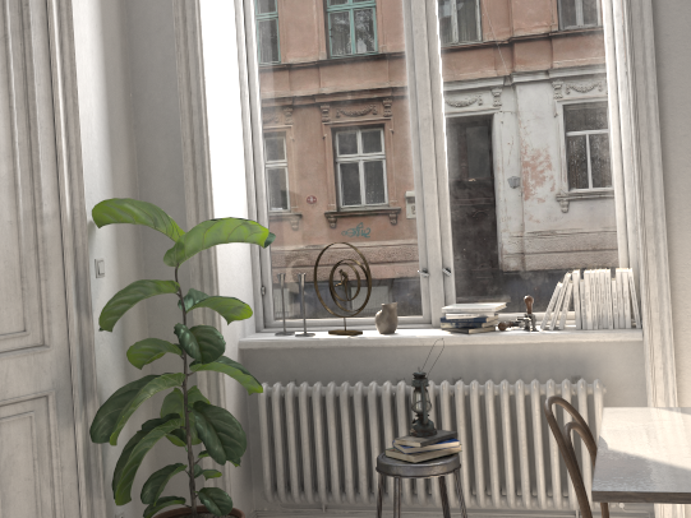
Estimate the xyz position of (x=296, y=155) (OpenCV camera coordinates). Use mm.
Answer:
(-234, -501, 5429)

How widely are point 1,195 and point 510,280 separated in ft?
7.58

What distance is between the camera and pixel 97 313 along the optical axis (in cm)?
467

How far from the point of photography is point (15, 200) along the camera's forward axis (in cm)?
426

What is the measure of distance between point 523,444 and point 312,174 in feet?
5.21

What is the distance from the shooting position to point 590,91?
5078 millimetres

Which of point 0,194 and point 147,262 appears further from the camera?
point 147,262

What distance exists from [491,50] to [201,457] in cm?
222

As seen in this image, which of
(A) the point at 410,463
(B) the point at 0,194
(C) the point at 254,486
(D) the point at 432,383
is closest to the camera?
(B) the point at 0,194

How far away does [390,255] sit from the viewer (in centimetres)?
535

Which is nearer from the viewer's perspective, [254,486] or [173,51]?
[173,51]

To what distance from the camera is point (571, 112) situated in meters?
5.10

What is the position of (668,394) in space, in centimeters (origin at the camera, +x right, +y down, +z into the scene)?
(126, 53, 458)

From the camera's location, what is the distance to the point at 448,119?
5.24 meters

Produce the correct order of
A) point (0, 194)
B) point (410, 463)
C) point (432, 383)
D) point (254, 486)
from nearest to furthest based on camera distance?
point (0, 194) < point (410, 463) < point (432, 383) < point (254, 486)

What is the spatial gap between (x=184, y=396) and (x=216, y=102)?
1368mm

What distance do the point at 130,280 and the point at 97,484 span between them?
3.05 feet

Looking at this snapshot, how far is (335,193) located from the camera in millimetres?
5397

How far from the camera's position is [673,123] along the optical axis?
14.8 feet

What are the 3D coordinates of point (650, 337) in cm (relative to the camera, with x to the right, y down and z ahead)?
(120, 31, 459)

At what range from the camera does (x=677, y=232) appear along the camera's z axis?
4.54 m

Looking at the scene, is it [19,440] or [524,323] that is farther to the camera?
[524,323]

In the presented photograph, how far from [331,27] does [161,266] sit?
139cm
